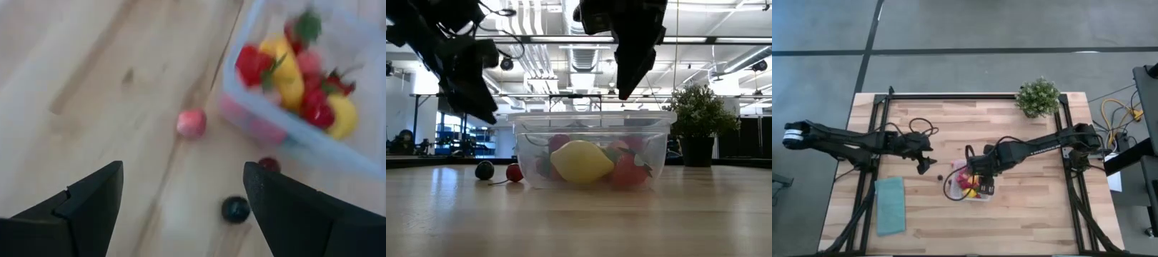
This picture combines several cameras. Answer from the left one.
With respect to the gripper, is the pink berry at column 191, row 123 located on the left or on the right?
Looks like right.
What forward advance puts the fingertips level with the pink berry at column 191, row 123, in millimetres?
101 millimetres in the pointing direction.
